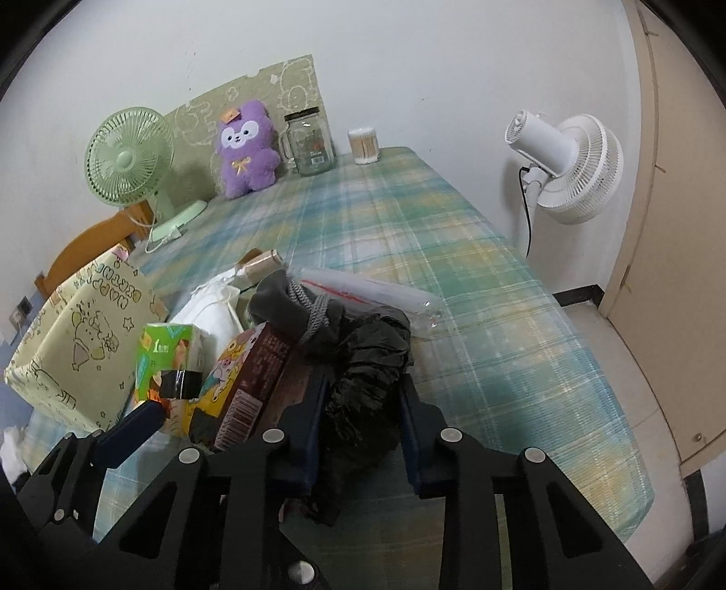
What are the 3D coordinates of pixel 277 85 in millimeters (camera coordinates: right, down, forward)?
(-189, -519, 460)

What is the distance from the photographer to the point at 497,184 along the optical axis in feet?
2.142

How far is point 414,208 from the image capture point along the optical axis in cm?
30.7

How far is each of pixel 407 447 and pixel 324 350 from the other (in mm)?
65

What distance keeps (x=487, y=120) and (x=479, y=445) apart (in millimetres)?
756

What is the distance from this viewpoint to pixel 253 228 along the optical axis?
371mm

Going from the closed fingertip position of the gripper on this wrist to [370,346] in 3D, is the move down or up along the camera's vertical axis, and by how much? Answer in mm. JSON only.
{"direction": "up", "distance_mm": 23}

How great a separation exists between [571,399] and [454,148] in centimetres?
67.2

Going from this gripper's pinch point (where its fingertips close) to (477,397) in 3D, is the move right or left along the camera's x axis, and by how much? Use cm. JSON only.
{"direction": "right", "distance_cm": 6.1}

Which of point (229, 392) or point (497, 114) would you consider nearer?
point (229, 392)

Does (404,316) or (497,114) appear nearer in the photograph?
(404,316)

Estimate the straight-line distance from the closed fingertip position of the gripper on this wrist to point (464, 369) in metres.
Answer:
0.061

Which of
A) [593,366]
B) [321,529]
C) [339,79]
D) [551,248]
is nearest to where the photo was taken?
[321,529]

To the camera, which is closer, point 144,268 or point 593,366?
point 593,366

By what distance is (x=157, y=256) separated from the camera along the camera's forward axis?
1.377 feet

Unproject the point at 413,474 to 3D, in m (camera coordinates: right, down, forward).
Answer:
(0.015, 0.047, 0.070)

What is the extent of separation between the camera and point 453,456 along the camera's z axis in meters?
0.068

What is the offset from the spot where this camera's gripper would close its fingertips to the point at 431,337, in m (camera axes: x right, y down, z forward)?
(0.043, -0.021, 0.040)

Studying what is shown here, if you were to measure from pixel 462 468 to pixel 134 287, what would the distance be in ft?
0.957

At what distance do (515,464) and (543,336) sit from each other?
113mm

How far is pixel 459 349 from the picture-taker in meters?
0.159

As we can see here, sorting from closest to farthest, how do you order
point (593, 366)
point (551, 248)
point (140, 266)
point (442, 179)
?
point (593, 366) → point (442, 179) → point (140, 266) → point (551, 248)

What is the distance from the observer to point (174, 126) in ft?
1.556

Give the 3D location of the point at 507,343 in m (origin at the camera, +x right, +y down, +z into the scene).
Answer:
(0.089, 0.019, 0.153)

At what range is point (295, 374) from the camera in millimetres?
145

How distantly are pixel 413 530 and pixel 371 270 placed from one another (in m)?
0.190

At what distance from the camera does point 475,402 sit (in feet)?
0.435
